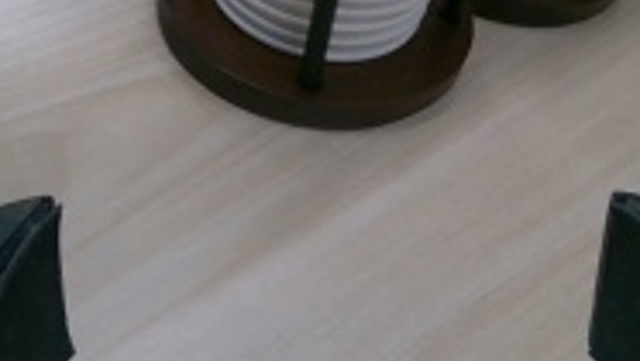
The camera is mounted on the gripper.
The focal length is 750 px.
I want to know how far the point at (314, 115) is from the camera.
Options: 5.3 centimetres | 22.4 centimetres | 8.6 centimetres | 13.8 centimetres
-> 22.4 centimetres
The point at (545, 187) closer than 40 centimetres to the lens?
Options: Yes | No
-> Yes
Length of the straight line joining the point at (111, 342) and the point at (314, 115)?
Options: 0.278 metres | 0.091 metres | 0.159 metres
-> 0.091 metres
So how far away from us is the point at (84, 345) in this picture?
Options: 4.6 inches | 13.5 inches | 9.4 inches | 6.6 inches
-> 6.6 inches
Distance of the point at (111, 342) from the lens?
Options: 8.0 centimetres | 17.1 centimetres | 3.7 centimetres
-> 17.1 centimetres
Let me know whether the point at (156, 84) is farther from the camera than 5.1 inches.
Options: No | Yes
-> Yes
